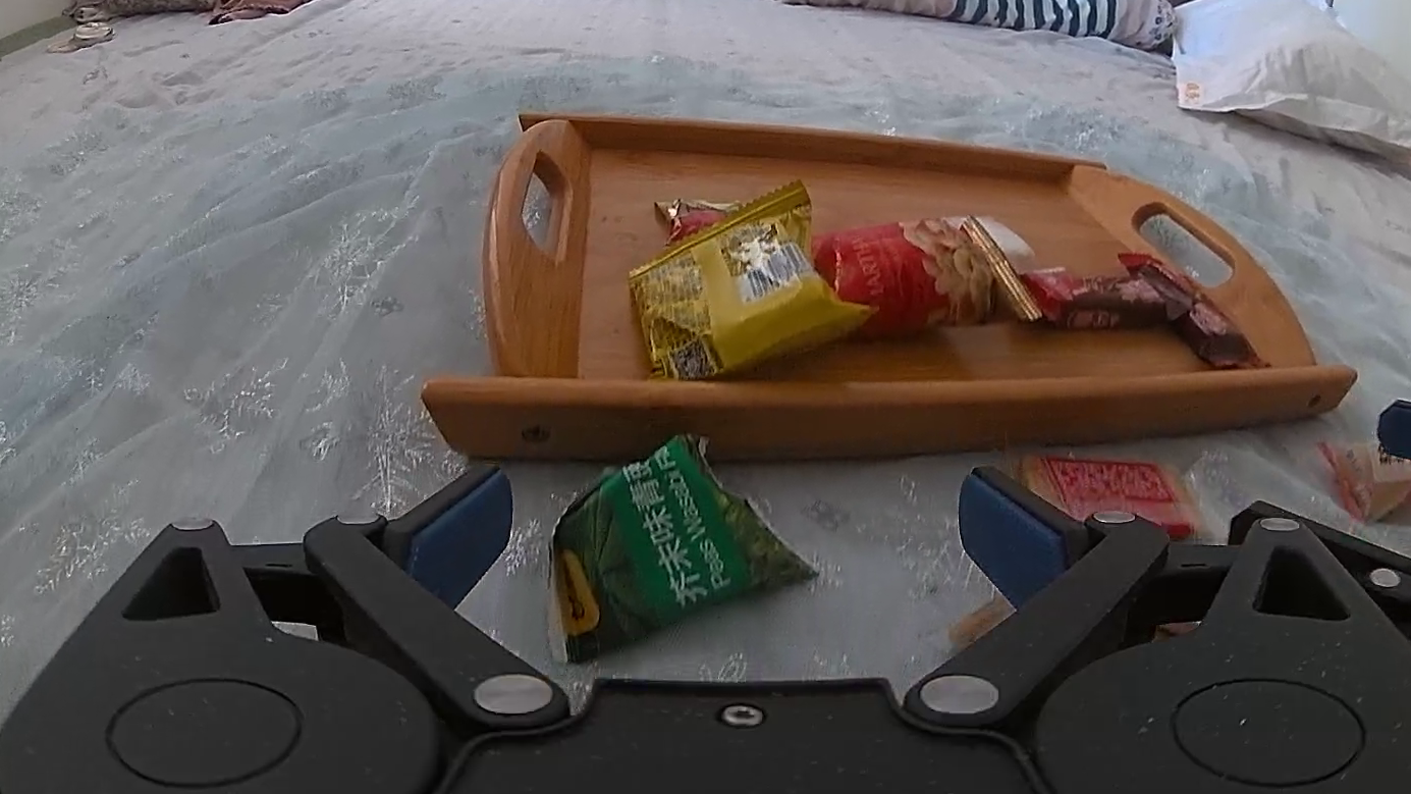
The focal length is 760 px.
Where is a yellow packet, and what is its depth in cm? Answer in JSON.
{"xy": [737, 285], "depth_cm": 24.2}
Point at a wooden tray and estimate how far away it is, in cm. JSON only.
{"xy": [543, 301], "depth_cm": 25.0}
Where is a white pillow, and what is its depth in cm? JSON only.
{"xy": [1307, 66], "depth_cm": 82.9}
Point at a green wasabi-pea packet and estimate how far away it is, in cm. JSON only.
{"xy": [665, 550], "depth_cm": 17.1}
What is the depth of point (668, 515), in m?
0.175
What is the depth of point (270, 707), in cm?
5.0
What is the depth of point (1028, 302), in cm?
27.0
